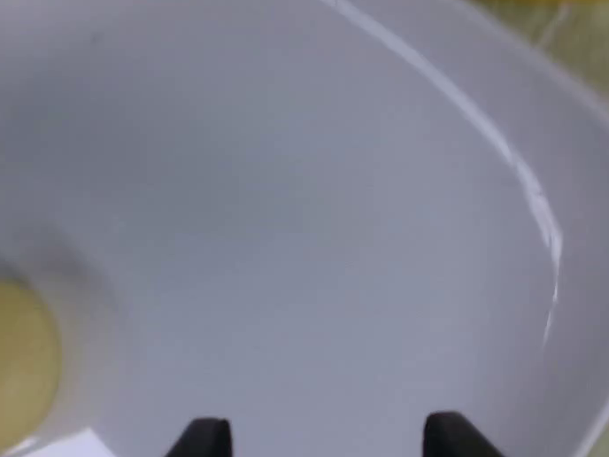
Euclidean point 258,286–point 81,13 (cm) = 12
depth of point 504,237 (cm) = 23
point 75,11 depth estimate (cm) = 29
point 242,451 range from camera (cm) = 25
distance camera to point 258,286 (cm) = 26
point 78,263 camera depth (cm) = 29
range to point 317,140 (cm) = 25
